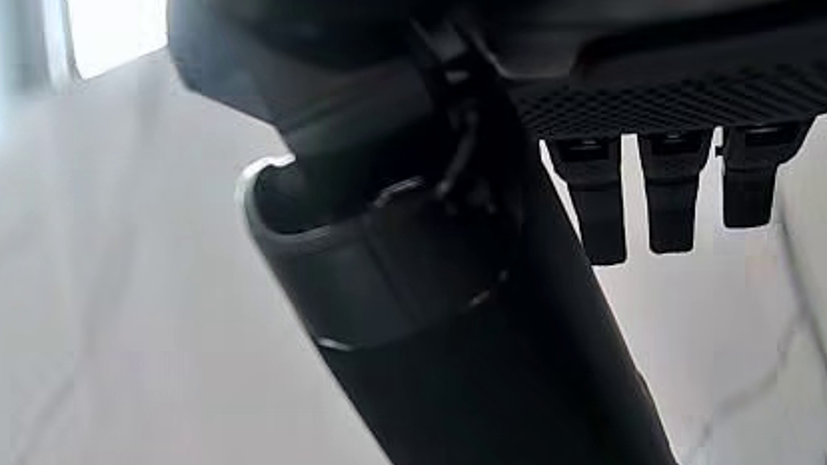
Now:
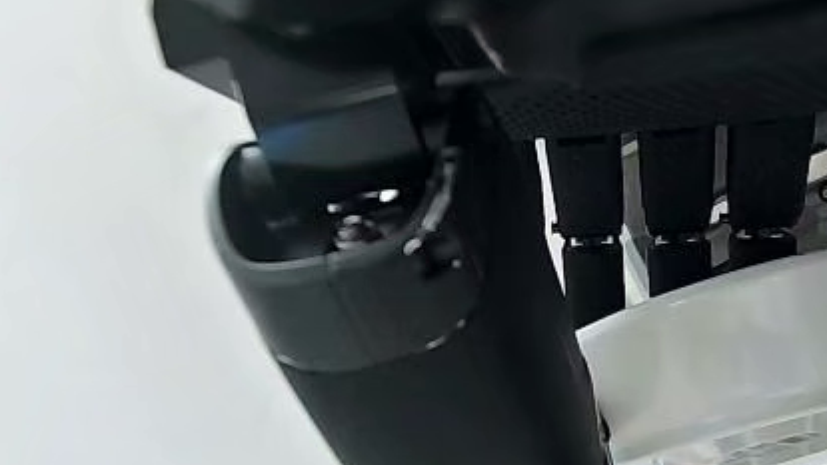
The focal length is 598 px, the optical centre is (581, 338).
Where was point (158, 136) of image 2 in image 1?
hidden
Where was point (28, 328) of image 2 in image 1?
hidden
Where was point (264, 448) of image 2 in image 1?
out of view
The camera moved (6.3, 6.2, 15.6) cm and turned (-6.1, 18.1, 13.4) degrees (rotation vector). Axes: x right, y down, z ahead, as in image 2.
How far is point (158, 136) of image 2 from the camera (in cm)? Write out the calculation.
Match in image 1: hidden, so can't triangulate
Depth by eye ≈ 50.4 cm
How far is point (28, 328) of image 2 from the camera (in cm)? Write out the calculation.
Match in image 1: hidden, so can't triangulate
Depth by eye ≈ 50.4 cm
